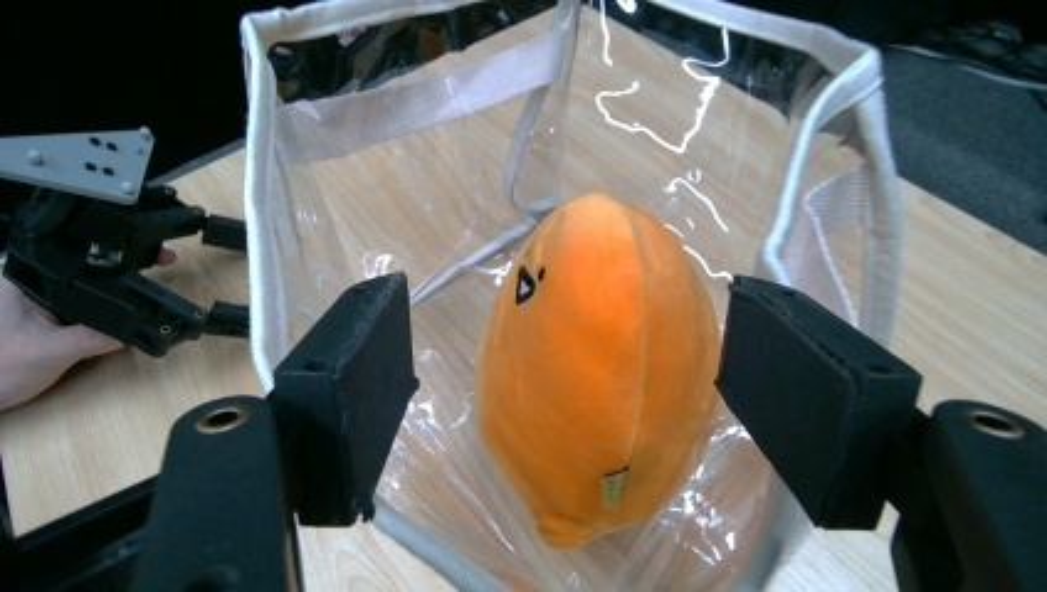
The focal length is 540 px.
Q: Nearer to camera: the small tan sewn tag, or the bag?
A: The small tan sewn tag
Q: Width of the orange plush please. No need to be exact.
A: Approx. 107 millimeters
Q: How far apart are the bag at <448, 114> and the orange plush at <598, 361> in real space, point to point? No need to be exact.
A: Approx. 169 millimeters
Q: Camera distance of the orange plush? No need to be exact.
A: Approx. 188 millimeters
